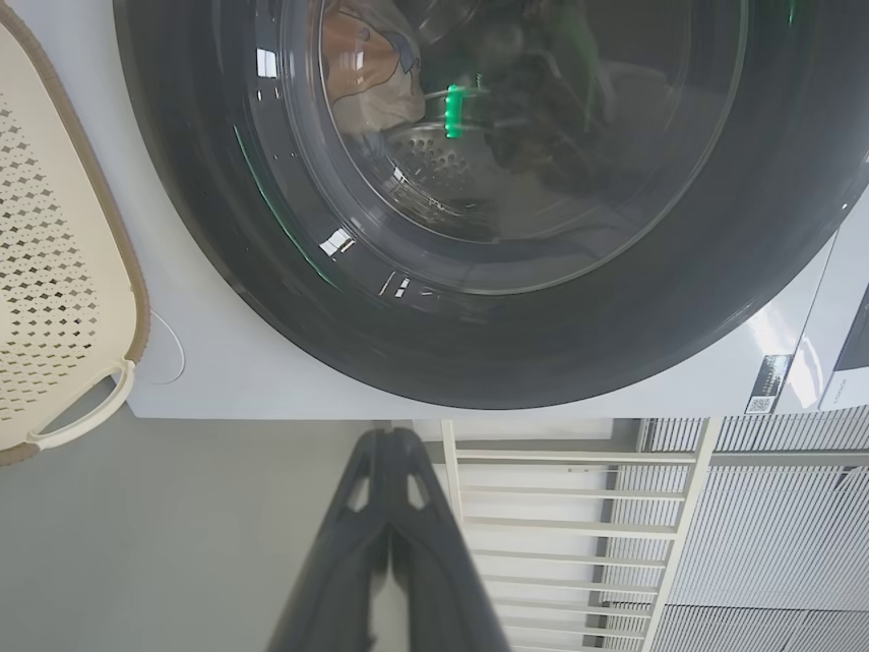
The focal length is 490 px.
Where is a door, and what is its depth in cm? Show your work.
Position in the image: (210, 202)
Endpoints: (174, 204), (851, 204)
Span in pixels = 851 - 174 = 677 px
Actual span ~ 43.6 cm
Depth = focal length * actual span / span in pixels = 490 * 43.6 / 677 = 31.6 cm
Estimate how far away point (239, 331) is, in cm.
45.8
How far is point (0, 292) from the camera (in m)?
0.431
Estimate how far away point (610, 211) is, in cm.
35.4
